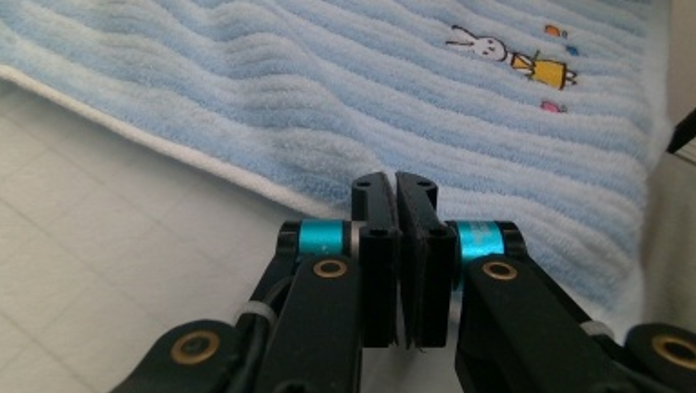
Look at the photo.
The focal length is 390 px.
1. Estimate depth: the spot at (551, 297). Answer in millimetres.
64 millimetres, roughly.
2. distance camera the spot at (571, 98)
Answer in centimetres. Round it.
I'd estimate 17 centimetres.
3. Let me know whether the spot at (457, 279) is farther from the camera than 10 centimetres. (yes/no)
no
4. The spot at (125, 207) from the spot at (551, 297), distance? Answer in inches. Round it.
Somewhere around 5 inches.
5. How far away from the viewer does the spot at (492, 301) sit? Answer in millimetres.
The spot at (492, 301) sits about 63 millimetres away.
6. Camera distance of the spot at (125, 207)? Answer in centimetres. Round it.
Maybe 12 centimetres.
